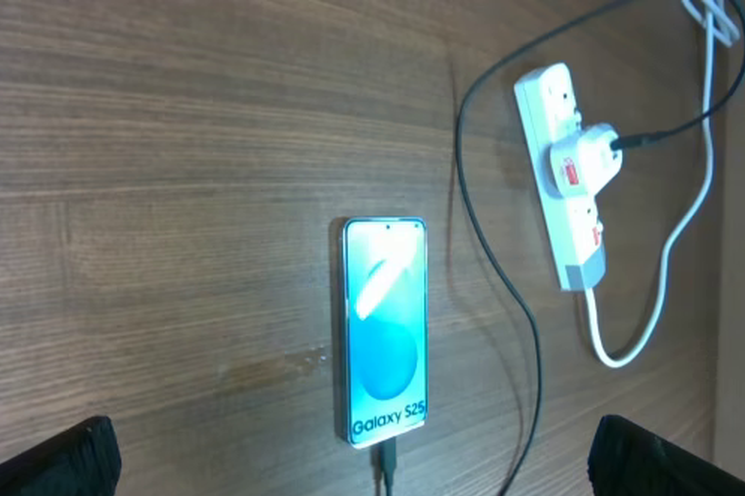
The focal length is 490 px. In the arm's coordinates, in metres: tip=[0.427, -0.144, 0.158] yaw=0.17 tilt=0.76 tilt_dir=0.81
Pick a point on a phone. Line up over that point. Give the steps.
Phone: at (381, 240)
Where the gripper would land: (134, 330)
Offset right in the picture ≈ 0.148 m
Offset up in the picture ≈ 0.048 m
Picture right, in the arm's axes = (cos(yaw), sin(yaw)) = (cos(0.17), sin(0.17)) = (0.986, 0.169)
Picture up, in the arm's axes = (-sin(yaw), cos(yaw)) = (-0.169, 0.986)
Move = offset right × picture right + offset up × picture up = 0.148 × (0.986, 0.169) + 0.048 × (-0.169, 0.986) = (0.138, 0.072) m
New position = tip + move = (0.427, -0.144) + (0.138, 0.072) = (0.565, -0.072) m
Distance to move = √(0.138² + 0.072²) = 0.156 m
Already lined up (within 0.02 m)? 0.156 ≥ 0.02, so no
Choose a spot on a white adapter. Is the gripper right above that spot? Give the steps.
White adapter: at (574, 159)
Where the gripper would land: (134, 330)
Offset right in the picture ≈ 0.318 m
Offset up in the picture ≈ 0.117 m
Picture right, in the arm's axes = (cos(yaw), sin(yaw)) = (cos(0.17), sin(0.17)) = (0.986, 0.169)
Picture up, in the arm's axes = (-sin(yaw), cos(yaw)) = (-0.169, 0.986)
Move = offset right × picture right + offset up × picture up = 0.318 × (0.986, 0.169) + 0.117 × (-0.169, 0.986) = (0.294, 0.169) m
New position = tip + move = (0.427, -0.144) + (0.294, 0.169) = (0.721, 0.025) m
Distance to move = √(0.294² + 0.169²) = 0.339 m
Lined up (within 0.02 m)? 0.339 ≥ 0.02, so no
